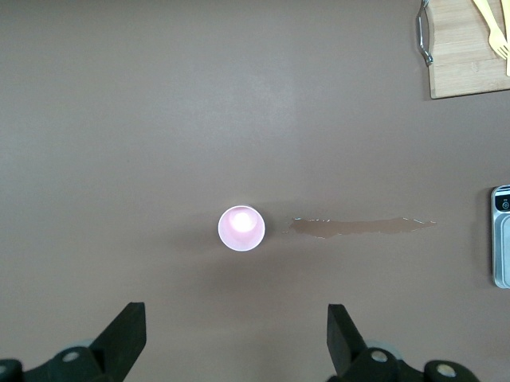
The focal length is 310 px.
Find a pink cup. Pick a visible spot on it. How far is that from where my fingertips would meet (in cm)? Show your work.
Where the fingertips would meet: pixel (238, 311), depth: about 16.4 cm
Pink cup: pixel (241, 227), depth: about 58.1 cm
Forward = object depth - fingertip depth = 58.1 - 16.4 = 41.7 cm
Right of the fingertips: about -1.9 cm
Down from the fingertips: about -0.1 cm
Straight-line distance = sqrt(forward^2 + right^2 + down^2) = sqrt(41.7^2 + (-1.9)^2 + (-0.1)^2) = 41.7 cm
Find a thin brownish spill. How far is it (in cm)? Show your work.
Location: (319, 228)
Edge pixels: (293, 228), (429, 227)
Size in the image = sqrt((429 - 293)^2 + (228 - 227)^2) = 136 px
Physical size: about 26.5 cm
Distance from the camera = focal length * physical size / size in the image = 310 * 26.5 / 136 = 60.4 cm
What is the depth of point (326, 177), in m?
0.582
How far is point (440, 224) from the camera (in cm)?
59.8
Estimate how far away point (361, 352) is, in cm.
11.1
